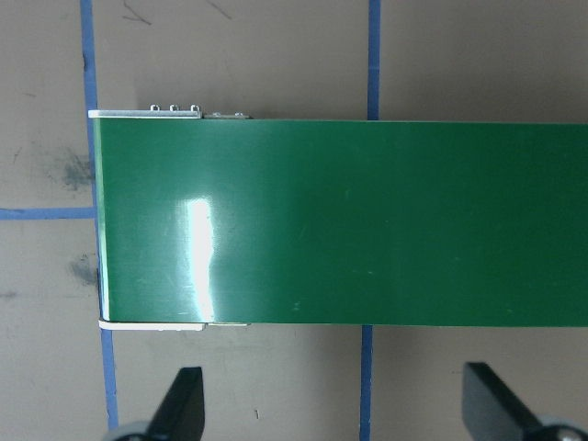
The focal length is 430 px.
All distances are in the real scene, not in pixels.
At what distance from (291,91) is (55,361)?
13.09 inches

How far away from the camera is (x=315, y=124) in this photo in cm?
30.4

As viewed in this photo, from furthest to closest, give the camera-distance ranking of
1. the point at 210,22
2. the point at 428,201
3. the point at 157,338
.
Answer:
the point at 157,338 → the point at 210,22 → the point at 428,201

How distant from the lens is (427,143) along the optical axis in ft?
1.00

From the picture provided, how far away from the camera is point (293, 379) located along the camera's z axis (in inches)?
15.74

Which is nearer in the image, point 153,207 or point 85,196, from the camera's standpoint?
point 153,207

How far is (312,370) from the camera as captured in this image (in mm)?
398

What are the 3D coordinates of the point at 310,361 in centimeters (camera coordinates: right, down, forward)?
(1.1, 13.4, 39.7)

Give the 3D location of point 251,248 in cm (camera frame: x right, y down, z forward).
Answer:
(-3.6, 2.3, 31.6)

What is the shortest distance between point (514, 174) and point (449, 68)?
11.3cm

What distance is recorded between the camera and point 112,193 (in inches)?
12.18

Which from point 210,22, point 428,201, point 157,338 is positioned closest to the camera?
point 428,201

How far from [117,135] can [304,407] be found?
11.51 inches

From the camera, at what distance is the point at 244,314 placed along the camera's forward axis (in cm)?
32.1

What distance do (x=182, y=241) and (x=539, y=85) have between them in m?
0.32

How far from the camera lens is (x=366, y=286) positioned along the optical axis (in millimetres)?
318

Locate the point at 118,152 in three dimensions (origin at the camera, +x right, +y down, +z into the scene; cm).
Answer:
(-13.0, -4.7, 30.5)

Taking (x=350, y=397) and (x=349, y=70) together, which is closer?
(x=349, y=70)

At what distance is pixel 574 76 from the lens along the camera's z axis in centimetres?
36.2

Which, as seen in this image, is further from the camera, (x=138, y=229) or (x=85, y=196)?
(x=85, y=196)

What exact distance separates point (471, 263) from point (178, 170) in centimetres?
22.6

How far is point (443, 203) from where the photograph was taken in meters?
0.31

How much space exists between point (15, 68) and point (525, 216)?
43.3 cm
